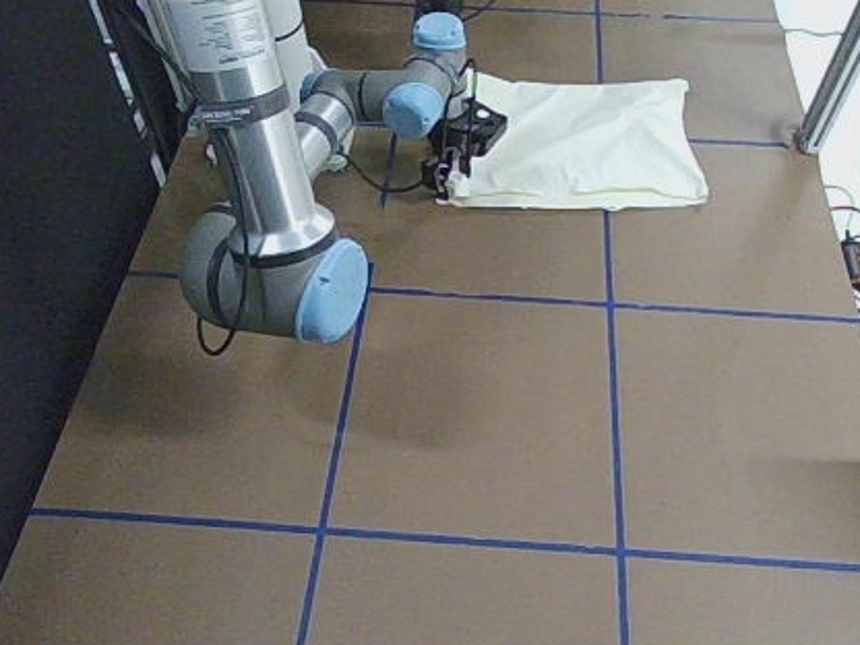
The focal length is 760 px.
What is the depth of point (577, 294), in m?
1.250
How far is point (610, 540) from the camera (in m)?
1.014
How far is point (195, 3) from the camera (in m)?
0.655
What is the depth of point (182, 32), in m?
0.677
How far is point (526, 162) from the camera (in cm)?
140.6
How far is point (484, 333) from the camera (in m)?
1.202
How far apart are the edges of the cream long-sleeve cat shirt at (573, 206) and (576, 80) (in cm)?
32.1
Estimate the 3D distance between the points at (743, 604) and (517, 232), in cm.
67.6
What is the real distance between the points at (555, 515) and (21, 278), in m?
0.798
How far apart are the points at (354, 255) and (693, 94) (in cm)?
98.0
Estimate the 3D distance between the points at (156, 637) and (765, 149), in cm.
128.8
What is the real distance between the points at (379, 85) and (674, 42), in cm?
82.8
